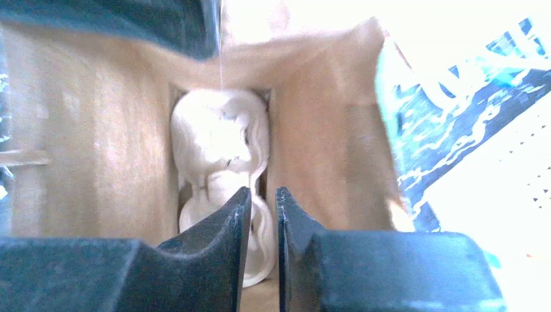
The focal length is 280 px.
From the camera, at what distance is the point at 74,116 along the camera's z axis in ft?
0.37

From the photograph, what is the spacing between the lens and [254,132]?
328 mm

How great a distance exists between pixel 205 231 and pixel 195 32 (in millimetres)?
71

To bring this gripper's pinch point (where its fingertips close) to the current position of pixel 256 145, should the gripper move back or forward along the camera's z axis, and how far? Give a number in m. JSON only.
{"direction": "forward", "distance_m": 0.174}

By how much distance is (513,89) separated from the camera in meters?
0.43

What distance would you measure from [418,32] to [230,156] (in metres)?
0.27

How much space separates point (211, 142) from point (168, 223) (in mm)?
102

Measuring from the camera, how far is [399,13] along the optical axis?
332mm

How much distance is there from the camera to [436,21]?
340 mm

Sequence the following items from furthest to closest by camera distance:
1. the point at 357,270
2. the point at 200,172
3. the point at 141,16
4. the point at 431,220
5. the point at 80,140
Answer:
the point at 431,220
the point at 200,172
the point at 80,140
the point at 141,16
the point at 357,270

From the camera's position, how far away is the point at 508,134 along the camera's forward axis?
0.42m

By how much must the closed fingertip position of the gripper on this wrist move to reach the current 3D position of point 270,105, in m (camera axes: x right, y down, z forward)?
(0.002, -0.077, 0.168)

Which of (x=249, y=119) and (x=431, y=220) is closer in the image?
(x=249, y=119)

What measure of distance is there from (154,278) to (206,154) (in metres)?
0.29

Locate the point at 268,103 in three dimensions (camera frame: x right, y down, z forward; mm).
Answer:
(-8, -63, 323)

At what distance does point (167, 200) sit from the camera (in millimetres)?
273

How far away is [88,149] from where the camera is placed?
0.12 m

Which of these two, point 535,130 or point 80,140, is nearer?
point 80,140

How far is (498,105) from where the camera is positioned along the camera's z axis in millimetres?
425

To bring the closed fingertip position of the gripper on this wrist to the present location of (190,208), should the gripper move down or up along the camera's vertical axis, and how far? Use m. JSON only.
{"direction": "down", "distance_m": 0.038}

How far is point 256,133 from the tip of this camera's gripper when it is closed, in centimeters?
18.4

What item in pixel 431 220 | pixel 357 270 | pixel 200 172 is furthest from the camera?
pixel 431 220

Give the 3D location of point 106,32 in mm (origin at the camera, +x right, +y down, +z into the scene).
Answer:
(-57, -42, 93)

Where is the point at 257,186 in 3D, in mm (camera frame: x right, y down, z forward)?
(-21, 32, 323)

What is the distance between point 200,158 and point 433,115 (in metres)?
0.33

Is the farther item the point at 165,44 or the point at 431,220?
the point at 431,220

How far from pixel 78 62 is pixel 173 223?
0.679 ft
